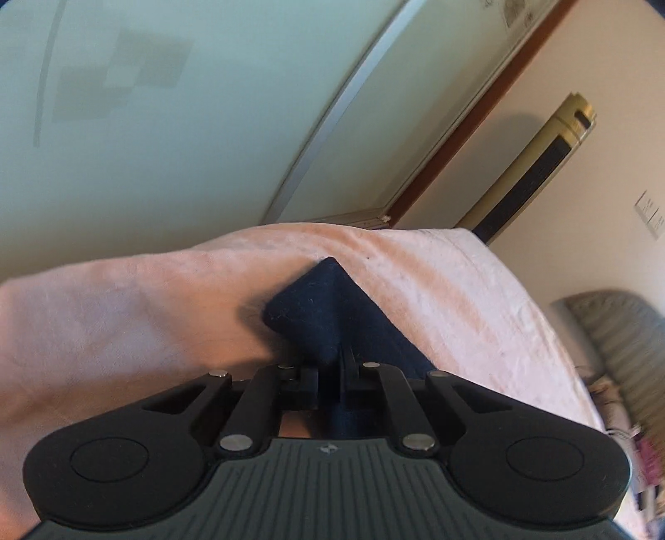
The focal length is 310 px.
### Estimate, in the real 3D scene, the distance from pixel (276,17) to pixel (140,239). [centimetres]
I get 37 cm.

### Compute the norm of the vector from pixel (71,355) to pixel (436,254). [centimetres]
I'd say 31 cm.

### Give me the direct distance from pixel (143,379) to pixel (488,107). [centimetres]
About 126 cm, straight-line.

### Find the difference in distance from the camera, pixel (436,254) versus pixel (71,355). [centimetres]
It's 22 cm farther away.

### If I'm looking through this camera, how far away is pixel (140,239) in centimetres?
The depth is 41 cm.

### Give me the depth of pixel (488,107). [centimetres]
Estimated at 92 cm.

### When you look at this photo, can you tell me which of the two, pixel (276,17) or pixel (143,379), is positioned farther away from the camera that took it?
Looks like pixel (276,17).

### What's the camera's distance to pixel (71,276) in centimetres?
I'd estimate 10 cm.

